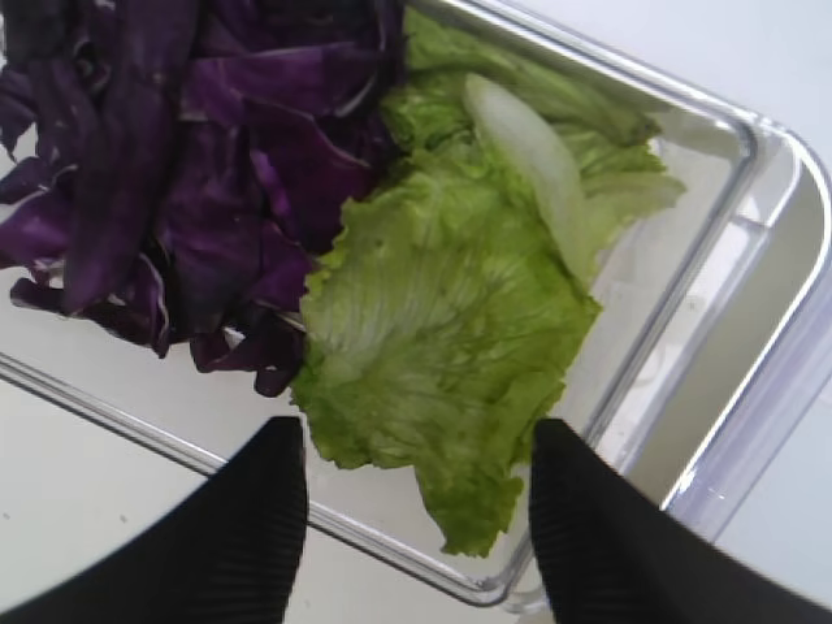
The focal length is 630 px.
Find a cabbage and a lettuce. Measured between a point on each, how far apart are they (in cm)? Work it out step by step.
Cabbage: pixel (170, 170), depth ≈ 17.7 cm
Lettuce: pixel (442, 313), depth ≈ 17.8 cm
Offset across the image ≈ 8.5 cm
Depth offset = 17.8 - 17.7 = 0.1 cm
Distance = √(offset across the image² + depth offset²) = √(8.5² + 0.1²) = 8.5 cm
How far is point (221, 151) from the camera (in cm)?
17.4
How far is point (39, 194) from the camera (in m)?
0.18
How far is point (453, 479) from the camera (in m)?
0.18
